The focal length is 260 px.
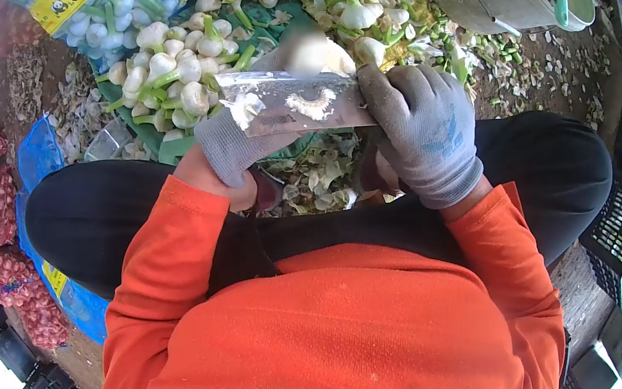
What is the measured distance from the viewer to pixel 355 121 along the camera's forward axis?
16.2cm

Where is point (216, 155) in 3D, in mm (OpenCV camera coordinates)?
(-66, -28, 177)

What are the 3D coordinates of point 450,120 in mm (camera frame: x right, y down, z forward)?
(98, -53, 160)

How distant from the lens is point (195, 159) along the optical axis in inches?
7.34

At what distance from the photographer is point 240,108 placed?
0.130 meters

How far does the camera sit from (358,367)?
115mm

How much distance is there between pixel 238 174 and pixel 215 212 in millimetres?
44

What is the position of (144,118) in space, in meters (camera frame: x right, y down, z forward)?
(-0.379, -0.186, 0.505)

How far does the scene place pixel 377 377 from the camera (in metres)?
0.111

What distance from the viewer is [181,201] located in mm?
183

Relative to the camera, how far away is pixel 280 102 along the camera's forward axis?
5.63 inches

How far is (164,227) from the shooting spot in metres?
0.185

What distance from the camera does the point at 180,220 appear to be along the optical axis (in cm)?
18.7
